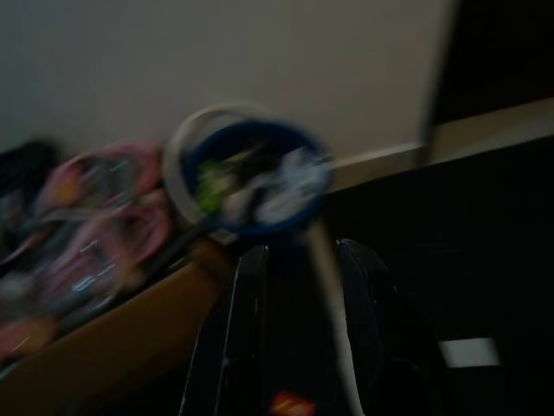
Q: Work out how far the point at (405, 157) is from the camera's viewpoint. (in cm) Tell me briefly.
A: I'd say 103.8 cm.
Q: How far is the point at (284, 120) from where the picture was taken in cm? Tell me briefly.
A: I'd estimate 86.4 cm.
Q: how much behind the point at (66, 256) is the point at (285, 107)
(in cm) Tell me briefly.
A: Roughly 21.4 cm.
Q: Range to the point at (340, 362) in cm? Tell me briefly.
A: Roughly 75.2 cm.
